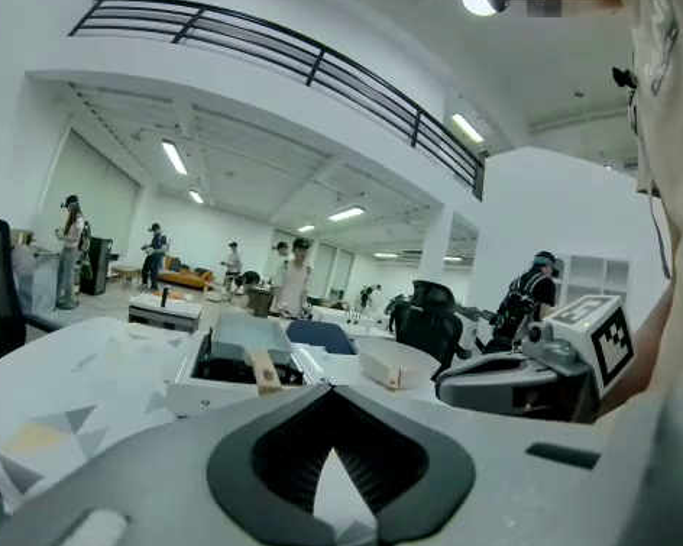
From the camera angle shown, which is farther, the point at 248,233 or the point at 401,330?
the point at 248,233

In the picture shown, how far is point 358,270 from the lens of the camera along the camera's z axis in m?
5.445

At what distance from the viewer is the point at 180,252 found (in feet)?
15.817

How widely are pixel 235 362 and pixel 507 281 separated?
3.225 meters

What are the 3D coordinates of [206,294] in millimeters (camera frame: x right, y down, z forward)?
(-3522, 550, 5114)

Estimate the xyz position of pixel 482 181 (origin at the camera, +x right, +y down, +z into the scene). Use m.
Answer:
(2.440, -1.591, 3.279)

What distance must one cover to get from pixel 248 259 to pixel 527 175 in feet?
20.116

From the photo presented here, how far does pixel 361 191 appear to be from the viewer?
3588mm

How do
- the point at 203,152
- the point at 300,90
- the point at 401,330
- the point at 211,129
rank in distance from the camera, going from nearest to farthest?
the point at 401,330
the point at 300,90
the point at 211,129
the point at 203,152

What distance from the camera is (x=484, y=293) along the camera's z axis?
2.761m

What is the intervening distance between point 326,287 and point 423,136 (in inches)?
158.03

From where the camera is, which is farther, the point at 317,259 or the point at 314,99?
the point at 317,259

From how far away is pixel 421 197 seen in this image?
2.723m

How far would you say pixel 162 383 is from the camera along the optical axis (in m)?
0.338

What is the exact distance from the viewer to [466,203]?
2893 millimetres

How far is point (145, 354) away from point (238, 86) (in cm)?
218.4

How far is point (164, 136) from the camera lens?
2.477 meters
